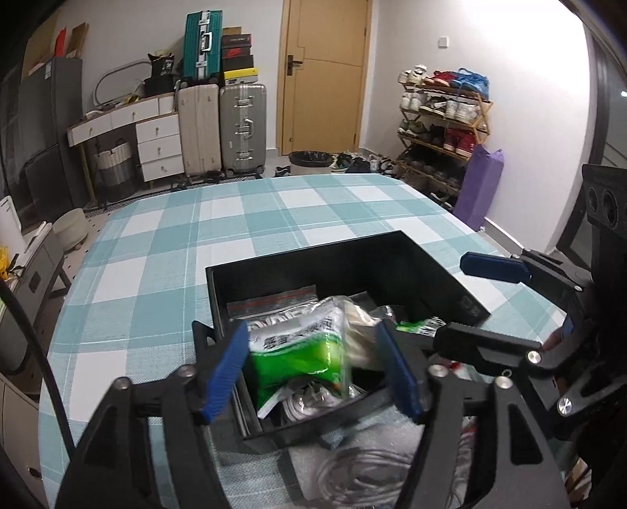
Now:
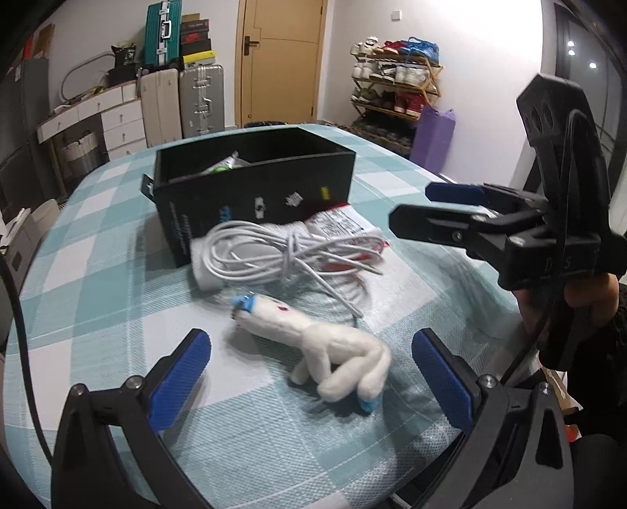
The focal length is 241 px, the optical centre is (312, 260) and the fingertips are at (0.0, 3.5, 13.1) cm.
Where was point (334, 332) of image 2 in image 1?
out of view
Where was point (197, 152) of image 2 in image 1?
[261, 268]
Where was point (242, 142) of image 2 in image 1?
[320, 259]
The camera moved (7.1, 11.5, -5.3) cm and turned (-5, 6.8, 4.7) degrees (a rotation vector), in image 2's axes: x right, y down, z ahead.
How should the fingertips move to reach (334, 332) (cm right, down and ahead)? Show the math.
In image 1: out of view, so can't triangulate
Depth by eye ~ 11.4 cm
Right of the camera = (x - centre x) * depth / focal length = (334 - 312) * 11.4 / 241 = 1.0 cm
Down from the camera = (y - centre y) * depth / focal length = (332 - 260) * 11.4 / 241 = 3.4 cm
Offset = (right, down, depth) - fingertips = (1.0, 3.4, 11.4) - (0.0, 3.5, 13.1) = (1.0, -0.1, -1.7) cm
Between the fingers? yes
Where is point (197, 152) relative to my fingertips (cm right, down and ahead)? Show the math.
In image 1: (261, 268)
Lens distortion: too large to triangulate
Depth by eye ~ 22.7 cm
Right of the camera ~ -12.9 cm
Down from the camera ~ -12.1 cm
Offset = (right, down, depth) - fingertips = (-12.9, -12.1, 22.7) - (0.0, 3.5, 13.1) = (-12.9, -15.6, 9.6) cm
Between the fingers? no
